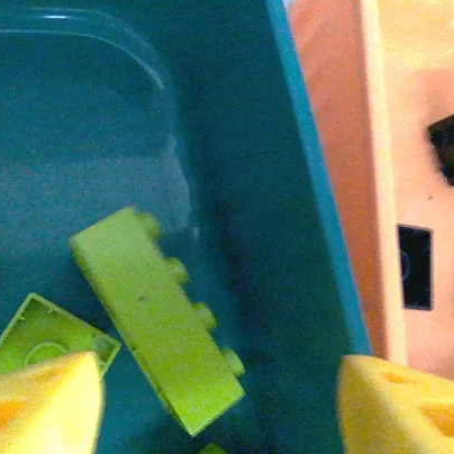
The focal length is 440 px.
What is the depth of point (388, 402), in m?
0.071
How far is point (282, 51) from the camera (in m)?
0.116
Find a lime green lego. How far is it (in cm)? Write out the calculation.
Pixel: (159, 318)
Edge pixels: (103, 219), (220, 414)
Size in pixels = √((220 − 103)² + (414 − 219)²) = 227 px
Physical size ≈ 6.4 cm
Distance from the camera = focal length × physical size / size in pixels = 440 × 6.4 / 227 = 12.4 cm
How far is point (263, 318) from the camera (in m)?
0.143
